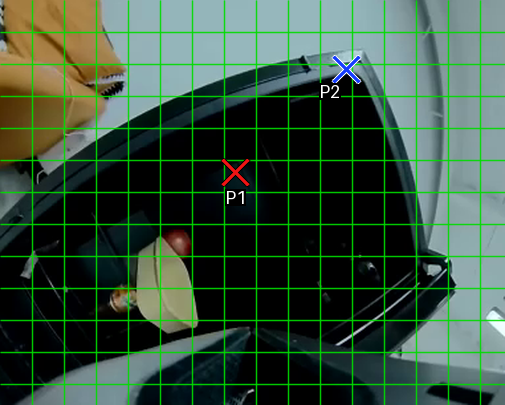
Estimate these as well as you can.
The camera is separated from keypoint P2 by 0.230 metres.
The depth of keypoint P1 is 0.497 metres.
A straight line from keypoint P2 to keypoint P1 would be 0.328 metres long.
